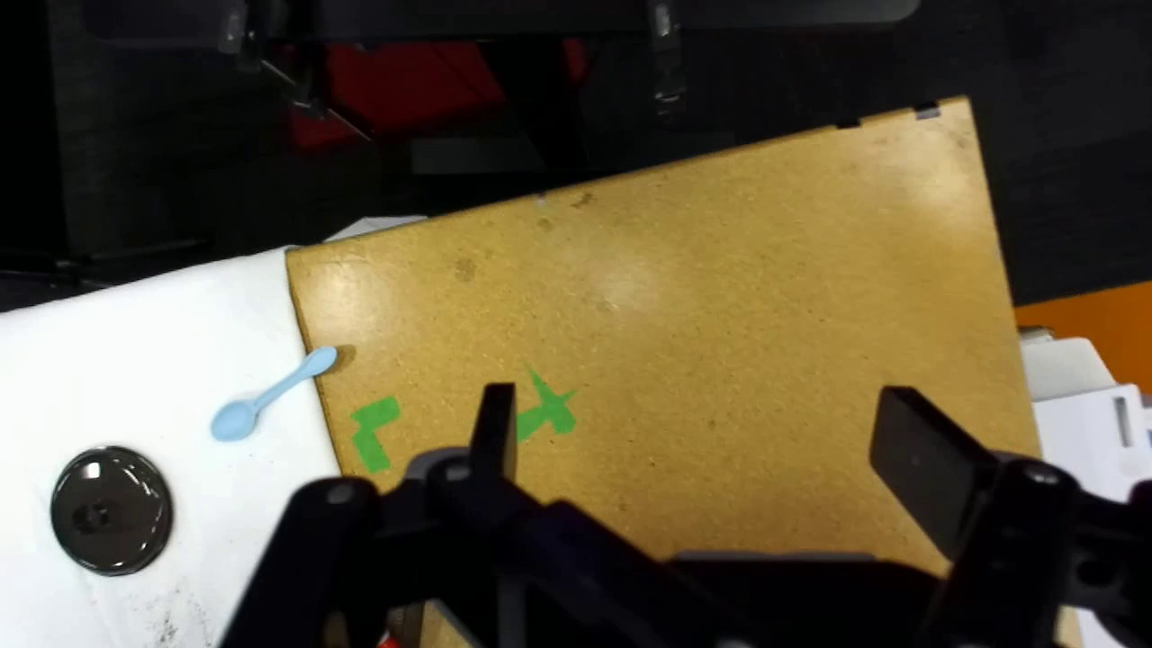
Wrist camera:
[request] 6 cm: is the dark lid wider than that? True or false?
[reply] True.
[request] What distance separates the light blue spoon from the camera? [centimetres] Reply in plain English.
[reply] The distance between the lens and the light blue spoon is 59.1 cm.
